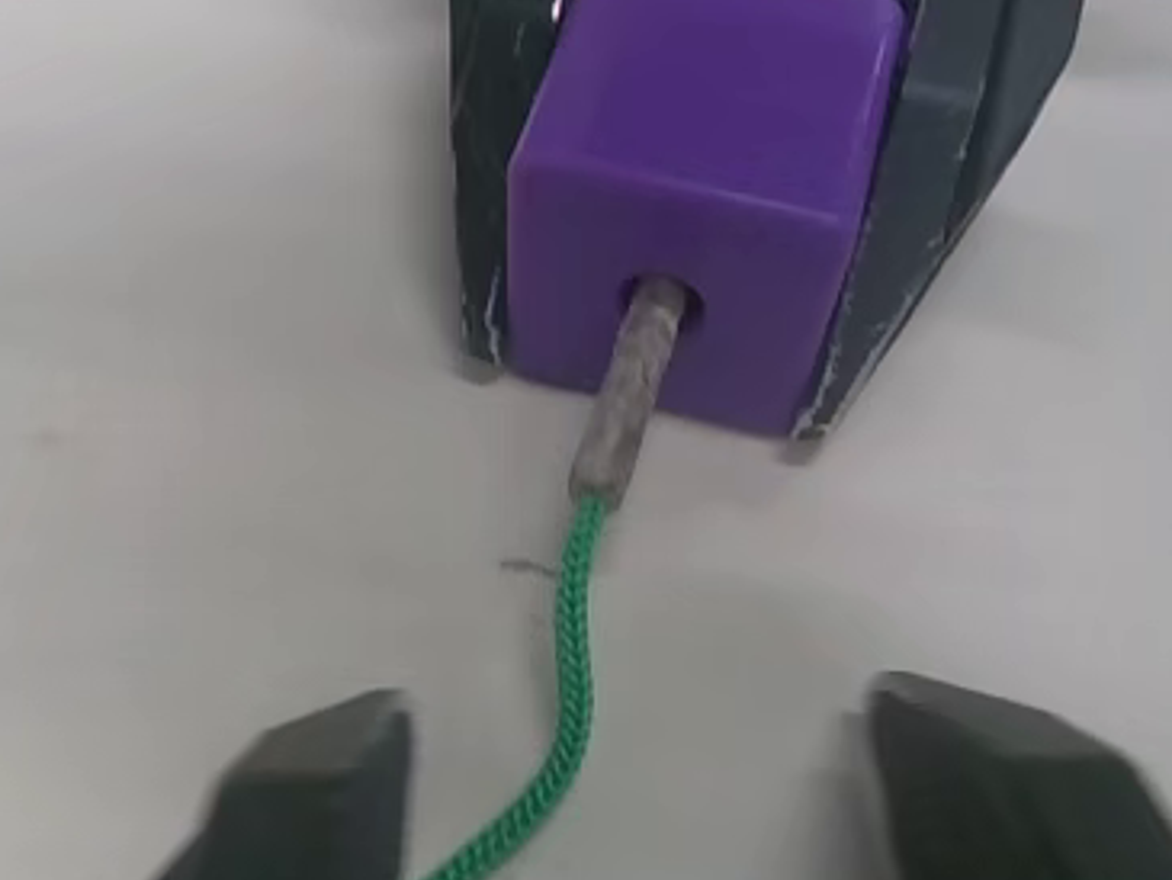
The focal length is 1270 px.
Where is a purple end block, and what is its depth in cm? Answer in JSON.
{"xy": [698, 146], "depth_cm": 10.4}
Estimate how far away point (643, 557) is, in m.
0.114
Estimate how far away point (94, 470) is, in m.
0.119
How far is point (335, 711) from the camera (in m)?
0.081
